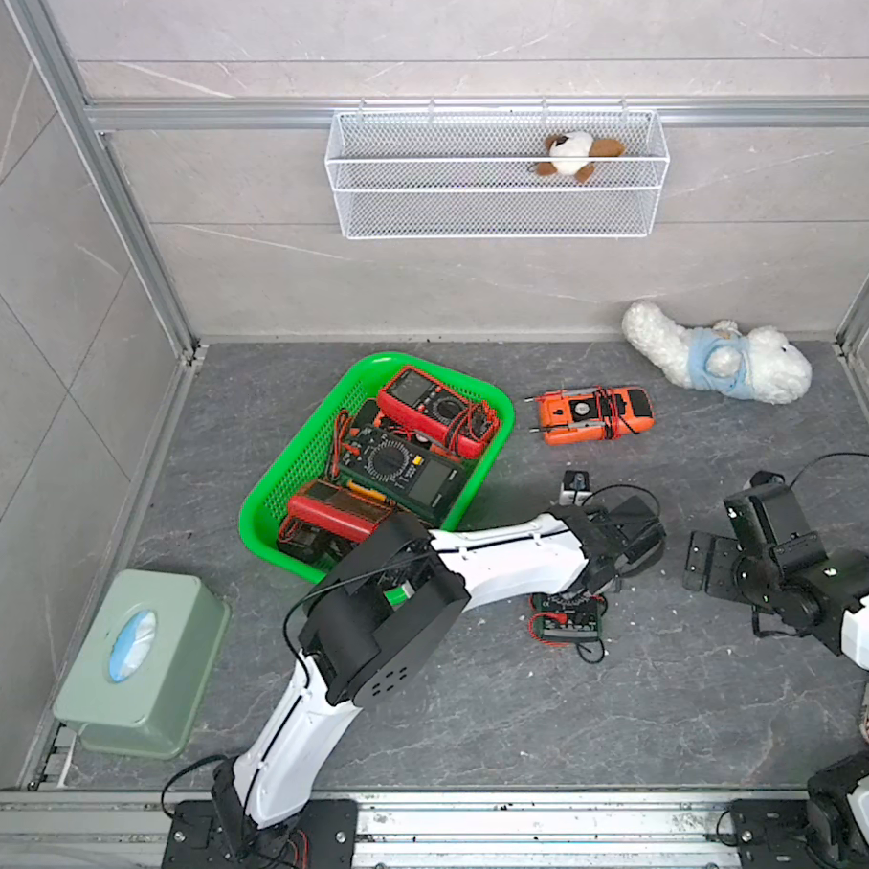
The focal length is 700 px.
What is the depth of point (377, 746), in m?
0.814
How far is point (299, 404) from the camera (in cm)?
114.6
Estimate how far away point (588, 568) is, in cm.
66.7
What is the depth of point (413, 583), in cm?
57.2
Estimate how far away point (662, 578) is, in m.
0.944
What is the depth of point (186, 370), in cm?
125.9
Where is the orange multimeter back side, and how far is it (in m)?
(577, 416), 1.076 m
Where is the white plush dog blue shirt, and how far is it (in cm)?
(700, 359), 108.5 cm
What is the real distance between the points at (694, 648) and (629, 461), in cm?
28.9
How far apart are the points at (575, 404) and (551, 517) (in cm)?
42.5
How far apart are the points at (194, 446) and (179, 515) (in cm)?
12.3
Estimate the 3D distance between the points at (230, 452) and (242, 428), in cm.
5.0
